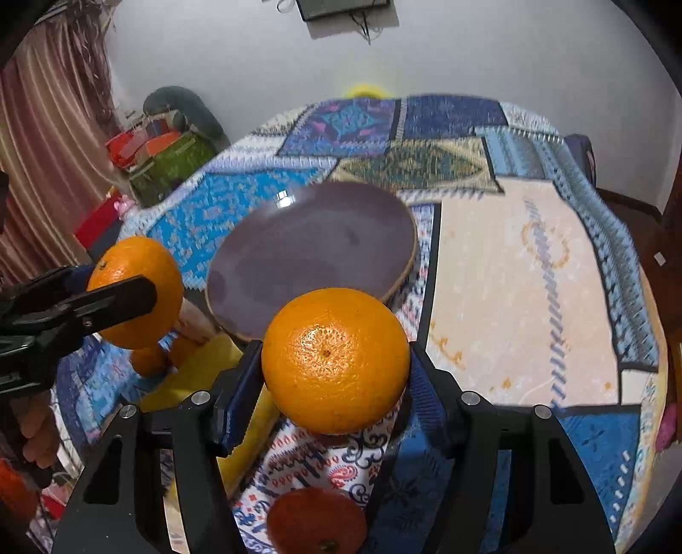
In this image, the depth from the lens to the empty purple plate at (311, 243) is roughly 25.2 centimetres.
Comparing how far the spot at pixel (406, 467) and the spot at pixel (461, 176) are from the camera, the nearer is the spot at pixel (406, 467).
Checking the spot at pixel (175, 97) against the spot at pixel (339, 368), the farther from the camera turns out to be the spot at pixel (175, 97).
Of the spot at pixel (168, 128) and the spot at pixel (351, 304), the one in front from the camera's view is the spot at pixel (351, 304).
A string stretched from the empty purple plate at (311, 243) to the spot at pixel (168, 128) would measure 156.8 centimetres.
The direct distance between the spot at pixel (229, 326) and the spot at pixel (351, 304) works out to 12.1 centimetres.
